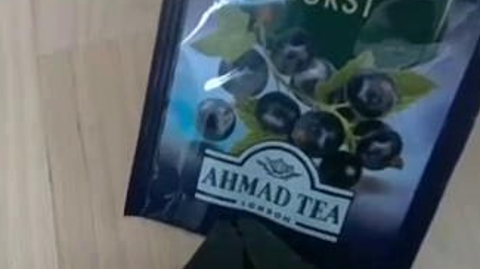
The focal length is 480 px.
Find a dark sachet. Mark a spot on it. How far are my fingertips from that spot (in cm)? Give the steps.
Where the fingertips would meet: pixel (238, 256), depth ≈ 10.9 cm
Dark sachet: pixel (337, 21), depth ≈ 8.7 cm
Forward = object depth - fingertip depth = 8.7 - 10.9 = -2.2 cm
Right of the fingertips ≈ 1.6 cm
Down from the fingertips ≈ -4.6 cm
Total distance = sqrt(forward^2 + right^2 + down^2) = sqrt((-2.2)^2 + 1.6^2 + (-4.6)^2) = 5.3 cm
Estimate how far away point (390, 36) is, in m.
0.085
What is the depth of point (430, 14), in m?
0.083
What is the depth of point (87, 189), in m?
0.110
